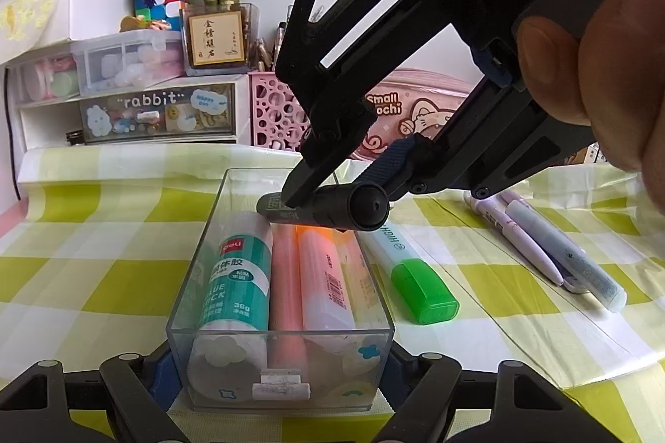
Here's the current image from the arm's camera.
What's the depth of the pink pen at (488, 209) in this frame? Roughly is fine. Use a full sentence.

From the viewpoint of this photo, the pink pen at (488, 209) is 27 centimeters away.

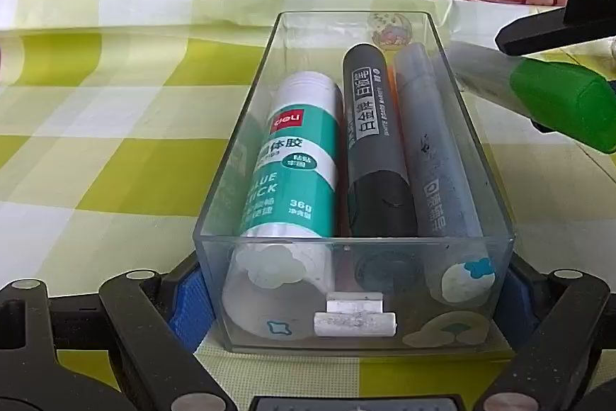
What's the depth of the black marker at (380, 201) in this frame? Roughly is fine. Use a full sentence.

From the viewpoint of this photo, the black marker at (380, 201) is 14 centimeters away.

